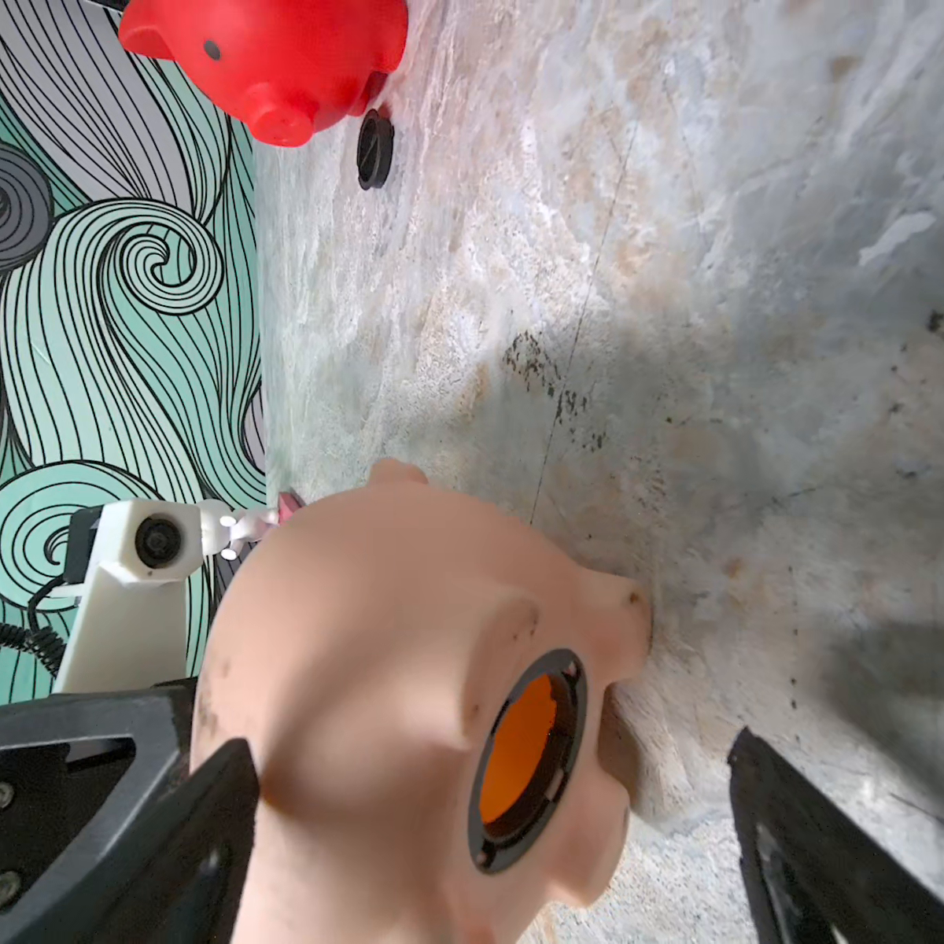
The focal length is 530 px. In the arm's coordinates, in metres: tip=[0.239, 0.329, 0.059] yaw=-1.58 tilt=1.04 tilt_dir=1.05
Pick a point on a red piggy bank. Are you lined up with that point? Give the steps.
Red piggy bank: pixel (279, 57)
Spot straight below the gripper: (487, 769)
Error right in the picture ~ -0.158 m
Error up in the picture ~ 0.207 m
Picture right, in the arm's axes = (cos(yaw), sin(yaw)) = (cos(-1.58), sin(-1.58)) = (-0.009, -1.000)
Picture up, in the arm's axes = (-sin(yaw), cos(yaw)) = (1.000, -0.009)
Move = error right * picture right + error up * picture up = -0.158 * (-0.009, -1.000) + 0.207 * (1.000, -0.009) = (0.208, 0.156) m
Goal = tip + move = (0.239, 0.329) + (0.208, 0.156) = (0.447, 0.485) m
Distance to move = sqrt(0.208**2 + 0.156**2) = 0.260 m
Lined up (within 0.02 m)? 0.260 >= 0.02, so no
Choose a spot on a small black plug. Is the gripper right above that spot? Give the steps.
Small black plug: pixel (374, 151)
Spot straight below the gripper: (487, 769)
Error right in the picture ~ -0.183 m
Error up in the picture ~ 0.195 m
Picture right, in the arm's axes = (cos(yaw), sin(yaw)) = (cos(-1.58), sin(-1.58)) = (-0.009, -1.000)
Picture up, in the arm's axes = (-sin(yaw), cos(yaw)) = (1.000, -0.009)
Move = error right * picture right + error up * picture up = -0.183 * (-0.009, -1.000) + 0.195 * (1.000, -0.009) = (0.197, 0.181) m
Goal = tip + move = (0.239, 0.329) + (0.197, 0.181) = (0.436, 0.510) m
Distance to move = sqrt(0.197**2 + 0.181**2) = 0.268 m
Lined up (within 0.02 m)? 0.268 >= 0.02, so no
